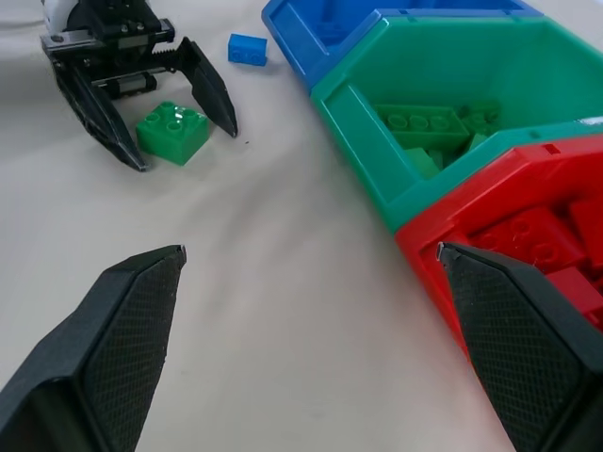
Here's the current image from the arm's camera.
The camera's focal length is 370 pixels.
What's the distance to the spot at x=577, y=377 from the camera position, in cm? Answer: That's 5.6 centimetres.
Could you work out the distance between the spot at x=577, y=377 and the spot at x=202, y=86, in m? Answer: It comes to 0.255 metres.
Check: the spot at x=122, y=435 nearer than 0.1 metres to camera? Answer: Yes
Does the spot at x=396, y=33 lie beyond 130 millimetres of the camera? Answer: Yes
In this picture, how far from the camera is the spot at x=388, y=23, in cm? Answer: Approximately 21.6 centimetres.
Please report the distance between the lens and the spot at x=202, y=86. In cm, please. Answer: It's roughly 25.5 centimetres from the lens.
